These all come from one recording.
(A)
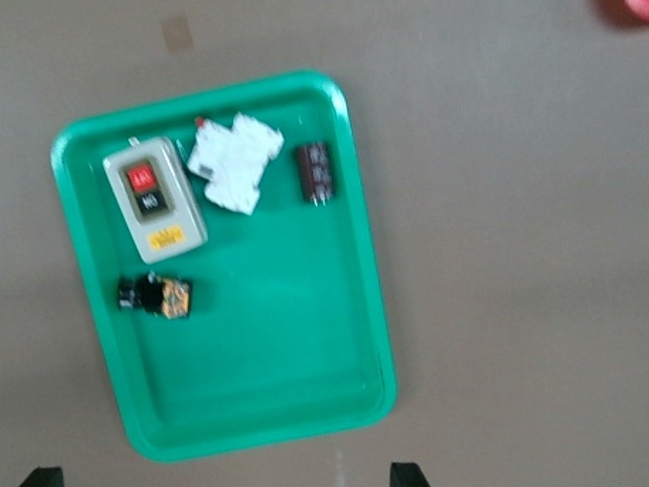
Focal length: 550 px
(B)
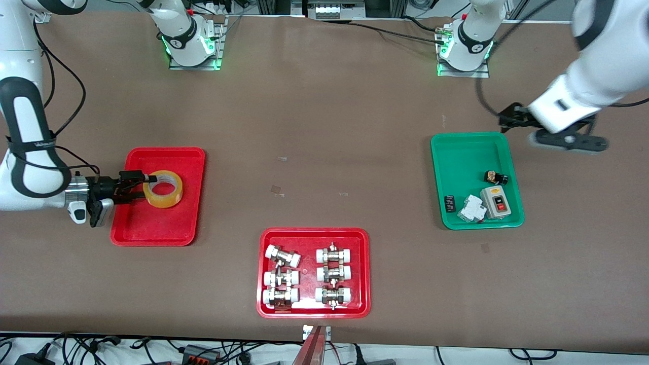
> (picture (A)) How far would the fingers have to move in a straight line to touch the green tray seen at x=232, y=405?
15.7 inches
